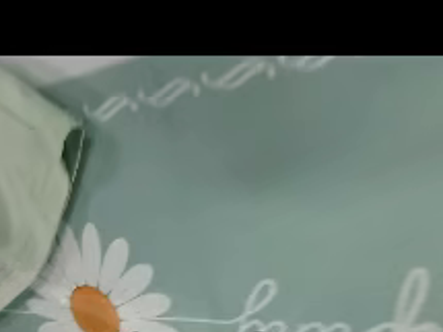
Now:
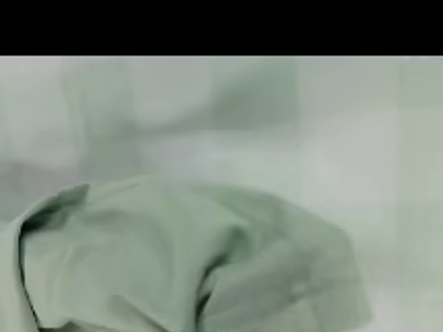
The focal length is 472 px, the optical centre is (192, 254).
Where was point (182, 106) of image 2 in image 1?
out of view
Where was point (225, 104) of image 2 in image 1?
out of view
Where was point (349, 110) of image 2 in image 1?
out of view
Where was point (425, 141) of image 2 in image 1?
out of view
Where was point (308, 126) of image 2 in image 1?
out of view
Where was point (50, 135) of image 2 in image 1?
out of view
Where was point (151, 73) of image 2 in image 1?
out of view
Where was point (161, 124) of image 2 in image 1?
out of view
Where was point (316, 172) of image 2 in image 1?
out of view
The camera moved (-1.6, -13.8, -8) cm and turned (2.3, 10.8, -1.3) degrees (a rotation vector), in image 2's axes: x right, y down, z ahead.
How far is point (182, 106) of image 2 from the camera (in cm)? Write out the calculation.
Match in image 1: out of view, so can't triangulate
Depth ≈ 24.1 cm
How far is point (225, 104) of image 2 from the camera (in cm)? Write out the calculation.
Match in image 1: out of view, so can't triangulate
Depth ≈ 23.3 cm
